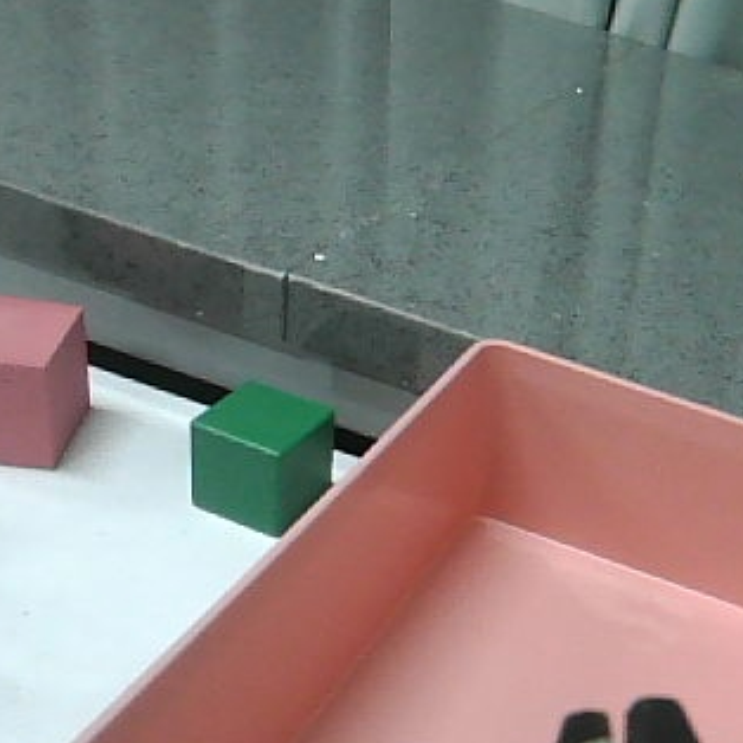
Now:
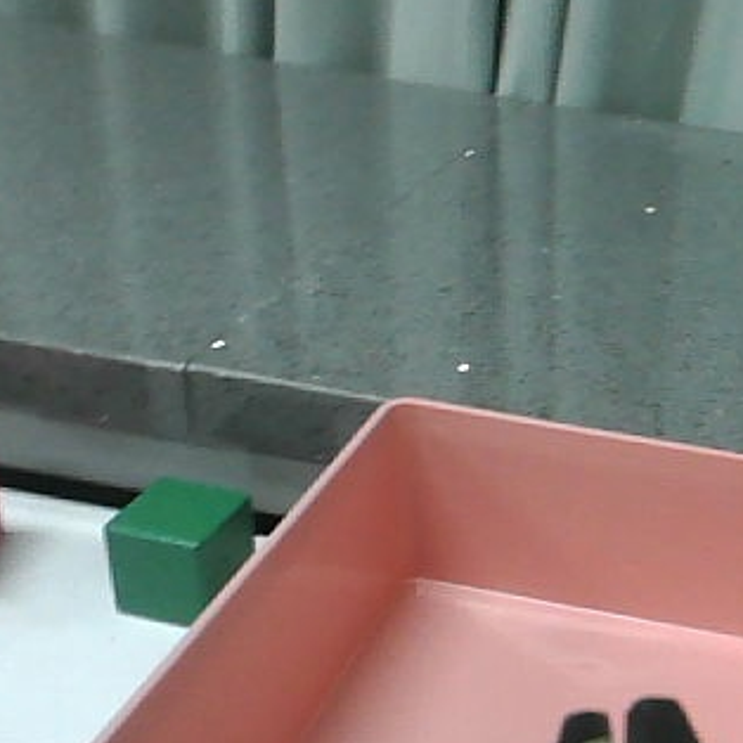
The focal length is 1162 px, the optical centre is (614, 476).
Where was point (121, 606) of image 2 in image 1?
[197, 501]
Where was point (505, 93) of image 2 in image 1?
[619, 32]
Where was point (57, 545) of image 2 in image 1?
[139, 429]
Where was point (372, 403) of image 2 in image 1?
[465, 340]
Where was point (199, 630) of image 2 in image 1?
[283, 549]
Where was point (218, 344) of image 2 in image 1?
[319, 257]
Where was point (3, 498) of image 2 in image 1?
[92, 375]
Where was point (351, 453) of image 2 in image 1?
[442, 388]
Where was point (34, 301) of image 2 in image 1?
[142, 187]
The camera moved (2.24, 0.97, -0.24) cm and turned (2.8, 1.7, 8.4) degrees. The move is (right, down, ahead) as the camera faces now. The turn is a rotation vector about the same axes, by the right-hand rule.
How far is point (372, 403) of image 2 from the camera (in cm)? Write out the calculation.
In image 1: (465, 340)
Lens distortion: small
Corrected for the turn = (465, 340) rotated by (-2.8, -1.7, -8.4) degrees = (416, 422)
Parallax in x = 416 - 372 = 44 px
Pixels from centre = 416 - 614 = -198 px
Depth = (focal length * move right - pixels from centre * move ahead) / parallax = (1162 * 2.24 - (-198) * (-0.24)) / 44 = (2602.88 - 47.52) / 44 = 2555.36 / 44 = 58.1 cm
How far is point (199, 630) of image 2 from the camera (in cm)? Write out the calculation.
In image 1: (283, 549)
Lens distortion: small
Corrected for the turn = (283, 549) rotated by (-2.8, -1.7, -8.4) degrees = (262, 658)
Parallax in x = 262 - 199 = 63 px
Pixels from centre = 262 - 614 = -352 px
Depth = (focal length * move right - pixels from centre * move ahead) / parallax = (1162 * 2.24 - (-352) * (-0.24)) / 63 = (2602.88 - 84.48) / 63 = 2518.4 / 63 = 40.0 cm
